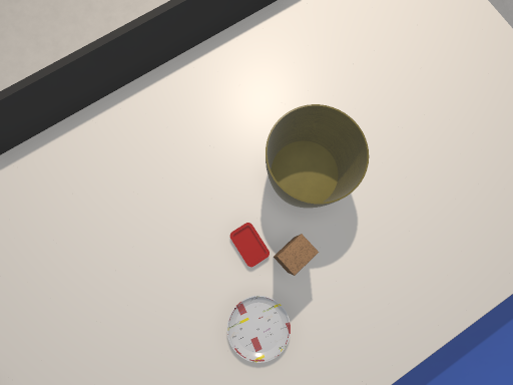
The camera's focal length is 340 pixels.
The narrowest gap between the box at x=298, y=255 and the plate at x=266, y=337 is 7.3 centimetres.
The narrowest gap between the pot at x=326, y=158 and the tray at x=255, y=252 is 10.0 centimetres.
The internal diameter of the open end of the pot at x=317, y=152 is 21.7 centimetres.
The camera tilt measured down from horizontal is 79°.
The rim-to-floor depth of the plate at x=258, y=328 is 1.4 centimetres.
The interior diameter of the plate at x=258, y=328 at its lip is 14.9 centimetres.
